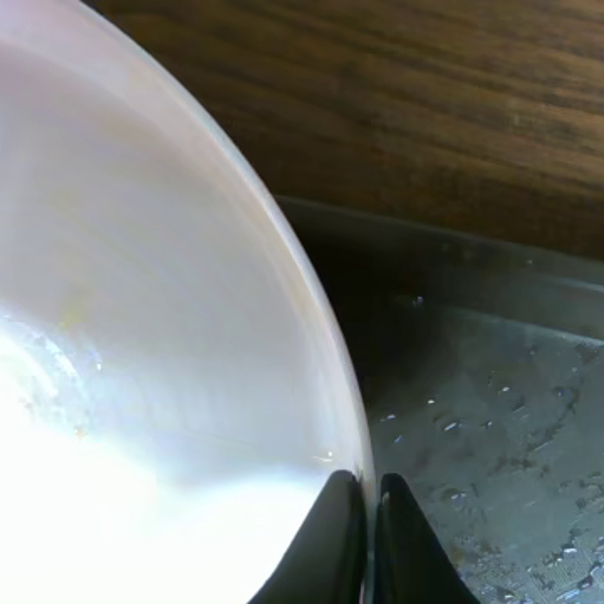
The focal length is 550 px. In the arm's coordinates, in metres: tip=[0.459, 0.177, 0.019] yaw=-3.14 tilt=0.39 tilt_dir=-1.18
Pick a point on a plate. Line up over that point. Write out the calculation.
Plate: at (37, 338)
Spot straight below the gripper: (382, 452)
Offset right in the picture ≈ -0.081 m
Offset up in the picture ≈ 0.023 m
Picture right, in the arm's axes = (cos(yaw), sin(yaw)) = (cos(-3.14), sin(-3.14)) = (-1.000, -0.002)
Picture up, in the arm's axes = (-sin(yaw), cos(yaw)) = (0.002, -1.000)
Move = offset right × picture right + offset up × picture up = -0.081 × (-1.000, -0.002) + 0.023 × (0.002, -1.000) = (0.081, -0.023) m
New position = tip + move = (0.459, 0.177) + (0.081, -0.023) = (0.540, 0.154) m
Distance to move = √(0.081² + (-0.023)²) = 0.084 m
Lined up to begin with (within 0.02 m)? 0.084 ≥ 0.02, so no
